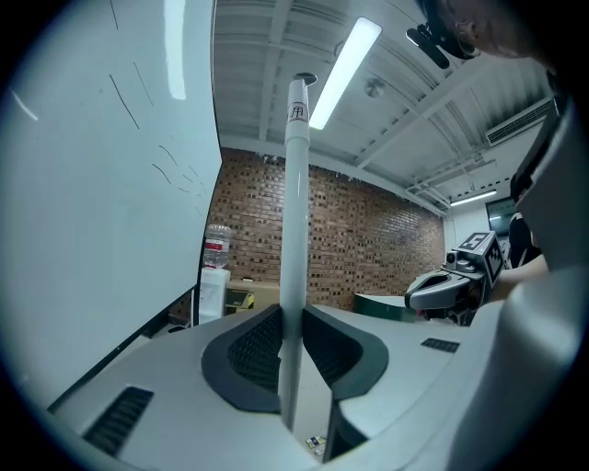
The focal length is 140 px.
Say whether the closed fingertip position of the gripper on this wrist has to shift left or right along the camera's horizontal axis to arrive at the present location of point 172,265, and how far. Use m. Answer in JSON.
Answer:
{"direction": "left", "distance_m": 0.462}

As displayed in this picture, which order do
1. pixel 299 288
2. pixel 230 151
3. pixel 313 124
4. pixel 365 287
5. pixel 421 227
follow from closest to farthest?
pixel 299 288
pixel 313 124
pixel 230 151
pixel 365 287
pixel 421 227

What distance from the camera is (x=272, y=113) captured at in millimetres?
1546

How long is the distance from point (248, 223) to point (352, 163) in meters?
2.041

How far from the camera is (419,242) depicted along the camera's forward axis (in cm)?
237.3

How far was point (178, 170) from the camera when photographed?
1.201ft

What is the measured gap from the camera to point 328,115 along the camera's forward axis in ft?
3.707

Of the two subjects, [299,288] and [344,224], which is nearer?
[299,288]

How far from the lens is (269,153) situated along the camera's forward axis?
5.954 feet

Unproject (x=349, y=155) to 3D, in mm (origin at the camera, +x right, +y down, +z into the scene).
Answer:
(1012, -1357, 2169)

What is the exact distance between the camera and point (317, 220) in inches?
72.43

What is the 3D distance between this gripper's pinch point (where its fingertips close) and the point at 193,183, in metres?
0.651

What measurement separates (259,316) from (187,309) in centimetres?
192.9

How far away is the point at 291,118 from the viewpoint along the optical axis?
0.370 feet

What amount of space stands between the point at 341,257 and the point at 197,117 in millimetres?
1977

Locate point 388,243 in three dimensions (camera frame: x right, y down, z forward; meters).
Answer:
(1.672, 0.199, 2.113)

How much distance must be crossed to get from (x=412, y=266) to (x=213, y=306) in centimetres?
332.8

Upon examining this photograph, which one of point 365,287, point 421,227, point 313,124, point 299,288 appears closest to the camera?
point 299,288

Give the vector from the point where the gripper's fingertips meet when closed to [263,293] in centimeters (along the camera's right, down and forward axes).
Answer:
(-27.4, 53.6, 112.9)

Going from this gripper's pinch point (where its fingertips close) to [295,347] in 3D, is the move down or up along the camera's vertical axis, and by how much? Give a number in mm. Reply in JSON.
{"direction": "down", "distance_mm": 43}

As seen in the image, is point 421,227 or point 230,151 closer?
point 230,151

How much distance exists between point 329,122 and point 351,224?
149.1 centimetres

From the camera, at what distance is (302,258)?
104 millimetres

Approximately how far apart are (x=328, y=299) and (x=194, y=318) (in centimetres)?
154.3

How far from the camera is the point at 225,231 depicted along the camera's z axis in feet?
4.214

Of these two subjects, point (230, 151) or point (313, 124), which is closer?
point (313, 124)

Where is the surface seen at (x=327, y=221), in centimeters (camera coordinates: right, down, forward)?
(48.5, -14.6, 187.2)
